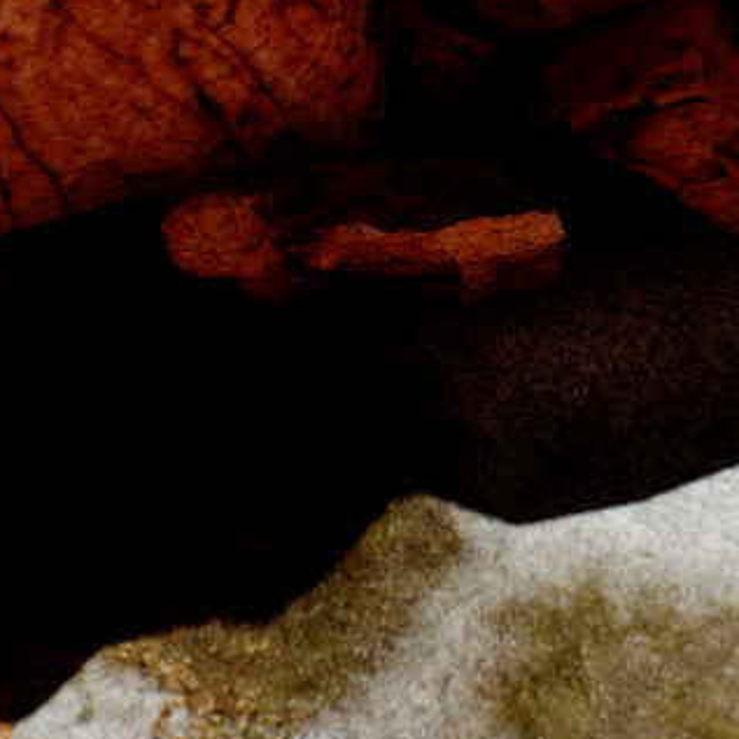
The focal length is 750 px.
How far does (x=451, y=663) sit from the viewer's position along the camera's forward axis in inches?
381

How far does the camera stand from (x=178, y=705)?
9570mm

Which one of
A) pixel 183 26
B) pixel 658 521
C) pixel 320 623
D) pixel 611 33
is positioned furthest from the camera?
pixel 611 33

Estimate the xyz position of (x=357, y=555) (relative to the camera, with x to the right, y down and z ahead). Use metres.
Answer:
(-0.07, 2.29, 10.16)

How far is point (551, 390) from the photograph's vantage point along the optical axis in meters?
11.6

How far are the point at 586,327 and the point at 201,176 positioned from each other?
664 cm

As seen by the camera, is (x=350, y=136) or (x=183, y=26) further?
(x=350, y=136)

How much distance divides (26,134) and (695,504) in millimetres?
11957

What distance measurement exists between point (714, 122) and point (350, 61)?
22.8ft

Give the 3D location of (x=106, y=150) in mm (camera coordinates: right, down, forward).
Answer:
(-4480, -3872, 13074)

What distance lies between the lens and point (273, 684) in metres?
9.61

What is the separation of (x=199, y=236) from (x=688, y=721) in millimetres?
8933

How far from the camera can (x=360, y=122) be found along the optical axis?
13952 millimetres

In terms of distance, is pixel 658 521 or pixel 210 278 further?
pixel 210 278

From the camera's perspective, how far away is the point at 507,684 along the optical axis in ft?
31.3

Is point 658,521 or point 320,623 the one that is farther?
point 658,521

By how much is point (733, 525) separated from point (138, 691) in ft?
25.7

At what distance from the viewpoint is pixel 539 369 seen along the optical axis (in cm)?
1162

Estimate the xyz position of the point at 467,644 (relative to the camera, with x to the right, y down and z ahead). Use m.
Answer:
(1.28, 3.29, 9.77)

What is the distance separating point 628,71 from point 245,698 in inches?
481

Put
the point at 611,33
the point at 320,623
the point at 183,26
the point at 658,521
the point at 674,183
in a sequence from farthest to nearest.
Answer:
1. the point at 611,33
2. the point at 674,183
3. the point at 183,26
4. the point at 658,521
5. the point at 320,623

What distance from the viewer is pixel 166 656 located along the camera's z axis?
9.79m

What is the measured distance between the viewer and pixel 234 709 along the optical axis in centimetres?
954
